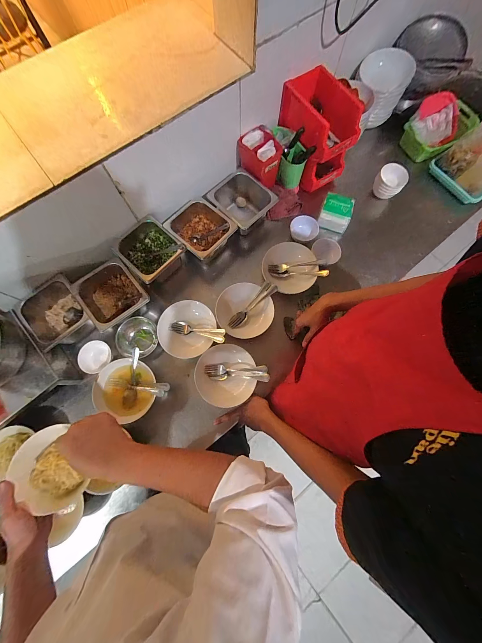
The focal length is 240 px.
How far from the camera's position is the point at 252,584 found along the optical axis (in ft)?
0.85

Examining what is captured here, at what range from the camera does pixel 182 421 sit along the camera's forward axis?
2.330 feet

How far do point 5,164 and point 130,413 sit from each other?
67.3cm

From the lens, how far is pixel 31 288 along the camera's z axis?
0.69 metres

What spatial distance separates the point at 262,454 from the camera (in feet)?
4.74

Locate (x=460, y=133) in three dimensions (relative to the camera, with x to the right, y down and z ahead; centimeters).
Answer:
(82.7, -71.0, 92.1)

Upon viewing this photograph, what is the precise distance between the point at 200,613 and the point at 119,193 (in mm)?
789

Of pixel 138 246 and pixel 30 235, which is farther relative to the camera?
pixel 138 246

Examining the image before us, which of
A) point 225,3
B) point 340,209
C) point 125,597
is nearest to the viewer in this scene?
point 125,597

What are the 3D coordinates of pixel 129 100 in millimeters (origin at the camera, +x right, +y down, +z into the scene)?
(-276, -545, 603)

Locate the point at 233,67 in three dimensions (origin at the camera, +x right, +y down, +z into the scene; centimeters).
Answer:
(-1.9, -64.7, 62.2)

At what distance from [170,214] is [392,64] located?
936 mm

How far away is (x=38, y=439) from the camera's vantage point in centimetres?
51.2

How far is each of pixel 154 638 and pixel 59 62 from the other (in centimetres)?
111.7

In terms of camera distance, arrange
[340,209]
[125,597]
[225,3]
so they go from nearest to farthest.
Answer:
1. [125,597]
2. [225,3]
3. [340,209]

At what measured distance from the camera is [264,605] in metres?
0.25

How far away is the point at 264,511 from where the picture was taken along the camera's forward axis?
33.0cm

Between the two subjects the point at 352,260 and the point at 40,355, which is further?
the point at 352,260

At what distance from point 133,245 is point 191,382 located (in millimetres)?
471

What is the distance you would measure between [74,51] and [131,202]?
40.3 centimetres

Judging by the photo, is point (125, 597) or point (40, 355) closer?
point (125, 597)

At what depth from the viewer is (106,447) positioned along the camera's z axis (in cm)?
38.5

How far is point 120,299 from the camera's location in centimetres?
77.3
